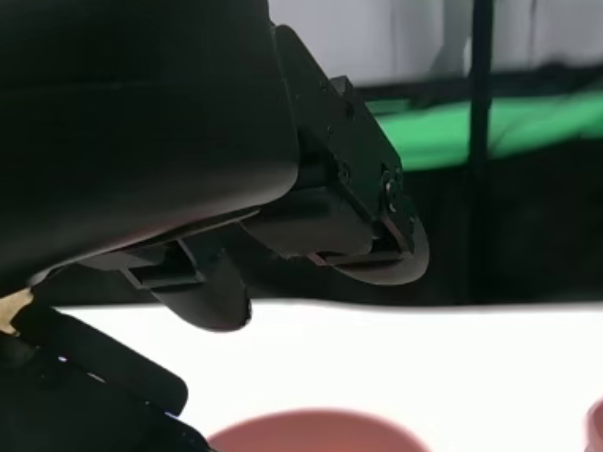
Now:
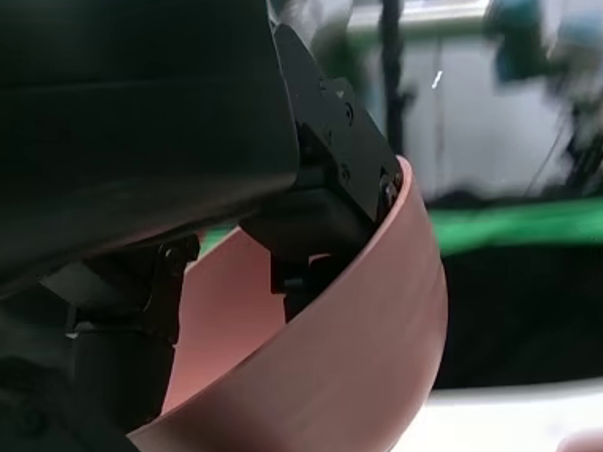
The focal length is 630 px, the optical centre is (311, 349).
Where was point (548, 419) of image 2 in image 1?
out of view
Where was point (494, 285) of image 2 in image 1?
[578, 179]
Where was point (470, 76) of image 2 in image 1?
out of view
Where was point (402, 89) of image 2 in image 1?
out of view
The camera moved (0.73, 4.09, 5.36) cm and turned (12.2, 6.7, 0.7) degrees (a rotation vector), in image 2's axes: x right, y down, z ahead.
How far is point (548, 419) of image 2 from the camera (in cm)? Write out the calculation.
In image 1: out of view, so can't triangulate
Estimated depth ≈ 42.4 cm
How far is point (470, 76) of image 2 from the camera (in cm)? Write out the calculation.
In image 1: out of view, so can't triangulate
Estimated depth ≈ 177.8 cm
